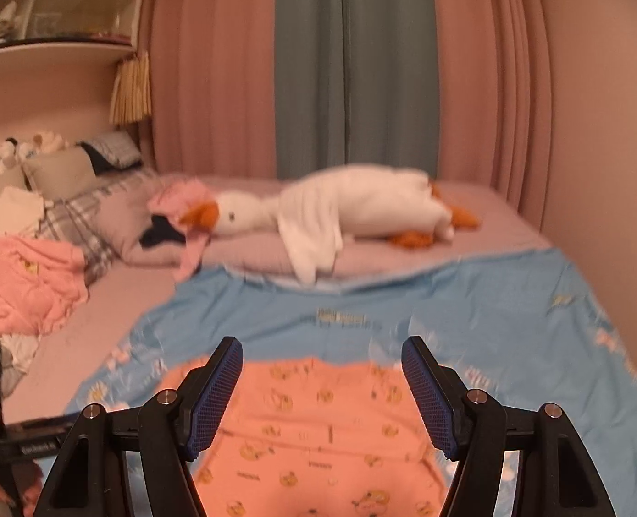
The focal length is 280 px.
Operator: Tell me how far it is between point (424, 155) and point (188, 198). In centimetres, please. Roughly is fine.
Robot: 107 centimetres
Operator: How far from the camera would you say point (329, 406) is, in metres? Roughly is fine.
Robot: 0.40 metres
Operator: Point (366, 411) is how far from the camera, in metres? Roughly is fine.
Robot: 0.39 metres
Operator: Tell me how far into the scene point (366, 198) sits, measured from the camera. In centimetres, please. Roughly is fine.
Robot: 72 centimetres
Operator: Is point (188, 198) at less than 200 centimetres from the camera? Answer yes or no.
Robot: yes
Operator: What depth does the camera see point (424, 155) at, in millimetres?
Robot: 1255 millimetres
